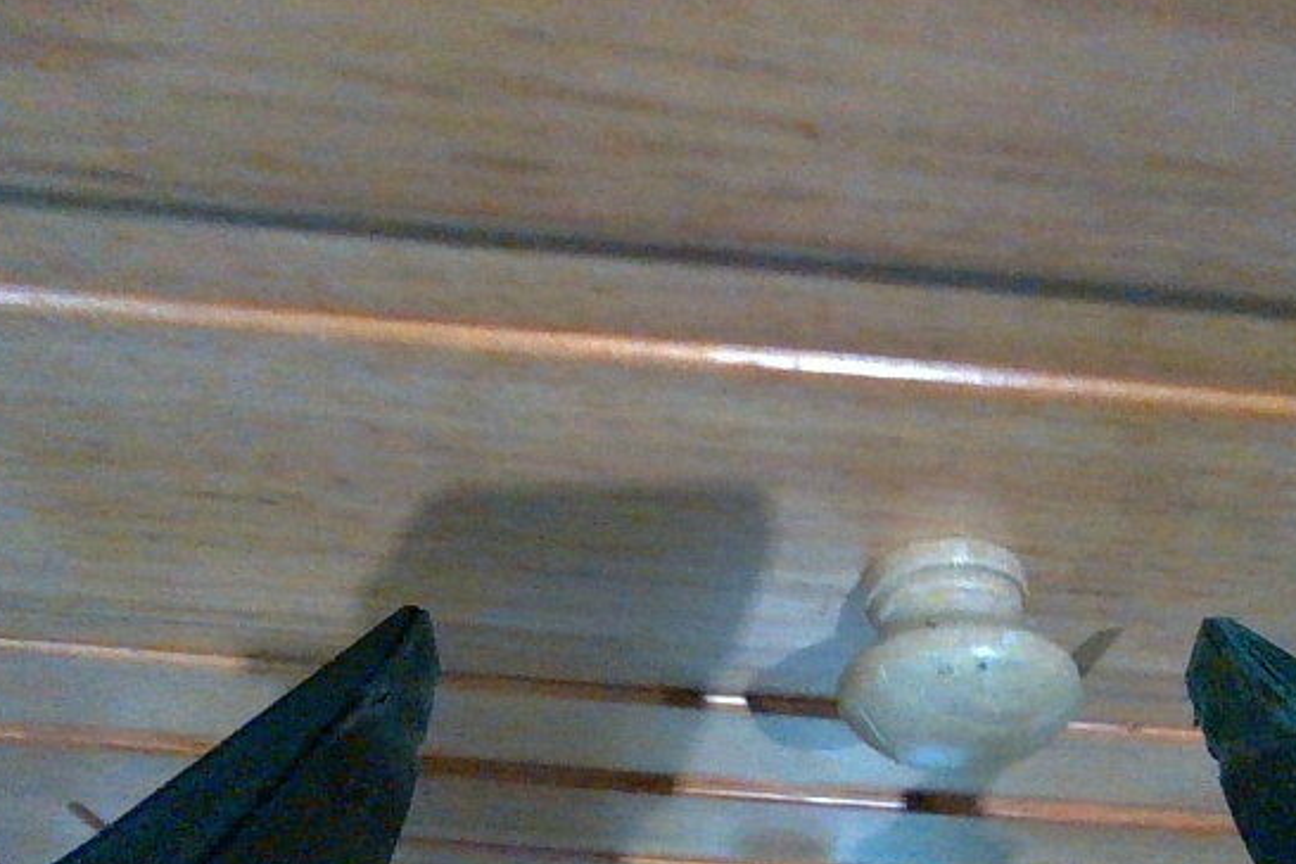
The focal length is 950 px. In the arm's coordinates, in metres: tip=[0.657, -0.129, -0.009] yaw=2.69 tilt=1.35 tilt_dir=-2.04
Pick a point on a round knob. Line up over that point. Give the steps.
Round knob: at (957, 661)
Going straight down, the gripper lands at: (808, 649)
Gap right in the picture ≈ 0.012 m
Gap up in the picture ≈ -0.009 m
Picture right, in the arm's axes = (cos(yaw), sin(yaw)) = (cos(2.69), sin(2.69)) = (-0.900, 0.436)
Picture up, in the arm's axes = (-sin(yaw), cos(yaw)) = (-0.436, -0.900)
Move = gap right × picture right + gap up × picture up = 0.012 × (-0.900, 0.436) + (-0.009) × (-0.436, -0.900) = (-0.007, 0.013) m
Goal = tip + move = (0.657, -0.129) + (-0.007, 0.013) = (0.650, -0.116) m
Length of the move = √((-0.007)² + 0.013²) = 0.015 m
Lined up before the move (within 0.02 m)? 0.015 < 0.02, so yes
